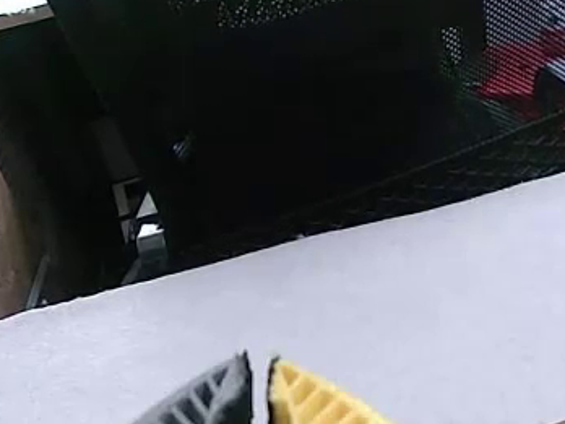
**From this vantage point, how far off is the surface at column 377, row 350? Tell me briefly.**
34.6 centimetres, roughly.

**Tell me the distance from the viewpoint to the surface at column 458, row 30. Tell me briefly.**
The camera is 54.5 centimetres from the surface at column 458, row 30.

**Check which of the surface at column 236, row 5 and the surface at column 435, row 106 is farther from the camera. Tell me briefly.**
The surface at column 435, row 106 is further.

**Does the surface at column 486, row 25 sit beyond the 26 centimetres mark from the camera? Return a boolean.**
True

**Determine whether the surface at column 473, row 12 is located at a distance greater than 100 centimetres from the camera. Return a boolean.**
False

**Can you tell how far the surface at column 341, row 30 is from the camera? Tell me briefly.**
53.1 centimetres or so.

